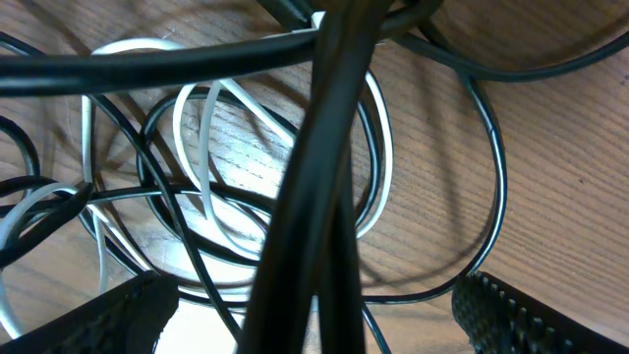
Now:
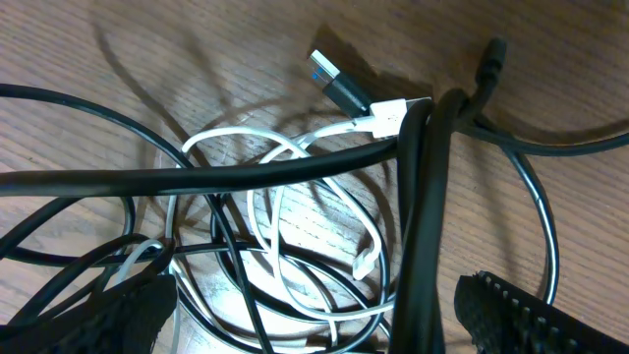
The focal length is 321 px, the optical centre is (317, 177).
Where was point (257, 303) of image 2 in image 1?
[200, 251]
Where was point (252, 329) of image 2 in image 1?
[196, 279]
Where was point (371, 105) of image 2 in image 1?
[313, 15]
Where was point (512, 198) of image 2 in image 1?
[466, 129]
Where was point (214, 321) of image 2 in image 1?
[154, 272]
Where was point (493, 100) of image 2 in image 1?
[451, 17]
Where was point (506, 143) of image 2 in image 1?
[461, 65]
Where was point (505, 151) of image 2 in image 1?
[460, 77]
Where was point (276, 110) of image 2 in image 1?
[203, 25]
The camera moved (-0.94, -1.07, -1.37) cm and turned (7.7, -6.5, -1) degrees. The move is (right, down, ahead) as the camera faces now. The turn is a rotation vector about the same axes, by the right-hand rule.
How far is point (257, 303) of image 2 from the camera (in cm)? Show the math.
Match in image 1: (200, 251)
Lens distortion: small
Corrected for the turn = (200, 251) rotated by (-7.7, 6.5, 1) degrees = (234, 293)
Shift in x = 234 − 257 = -23 px
Pixels from centre = 234 − 317 = -83 px
Depth = (focal length × move right − pixels from centre × move ahead) ÷ shift = (321 × (-0.94) − (-83) × (-1.37)) ÷ (-23) = (-301.74 − 113.71) ÷ (-23) = -415.45 ÷ (-23) = 18.1 cm
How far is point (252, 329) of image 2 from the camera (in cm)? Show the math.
Match in image 1: (196, 279)
Lens distortion: small
Corrected for the turn = (196, 279) rotated by (-7.7, 6.5, 1) degrees = (229, 322)
Shift in x = 229 − 252 = -23 px
Pixels from centre = 229 − 317 = -88 px
Depth = (focal length × move right − pixels from centre × move ahead) ÷ shift = (321 × (-0.94) − (-88) × (-1.37)) ÷ (-23) = (-301.74 − 120.56) ÷ (-23) = -422.3 ÷ (-23) = 18.4 cm
